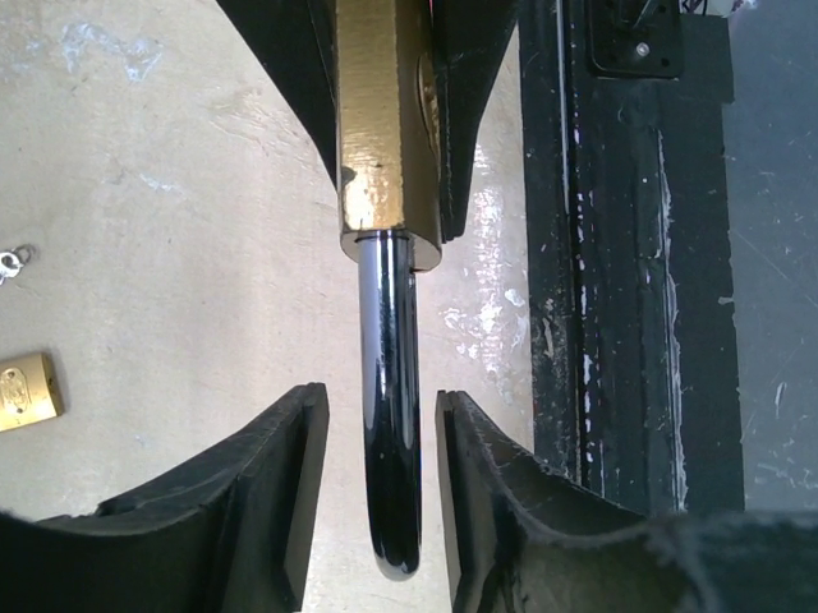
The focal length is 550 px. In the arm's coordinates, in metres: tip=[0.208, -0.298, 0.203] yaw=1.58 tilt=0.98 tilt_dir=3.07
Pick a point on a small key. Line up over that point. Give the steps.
Small key: pixel (4, 264)
Where the gripper would land: (381, 399)
Error right in the picture ≈ -0.201 m
Error up in the picture ≈ 0.071 m
Picture right, in the arm's axes = (cos(yaw), sin(yaw)) = (cos(1.58), sin(1.58)) = (-0.009, 1.000)
Picture up, in the arm's axes = (-sin(yaw), cos(yaw)) = (-1.000, -0.009)
Move = error right × picture right + error up × picture up = -0.201 × (-0.009, 1.000) + 0.071 × (-1.000, -0.009) = (-0.069, -0.202) m
Goal = tip + move = (0.208, -0.298) + (-0.069, -0.202) = (0.139, -0.500) m
Distance to move = √((-0.069)² + (-0.202)²) = 0.213 m
Lined up before moving (within 0.02 m)? 0.213 ≥ 0.02, so no
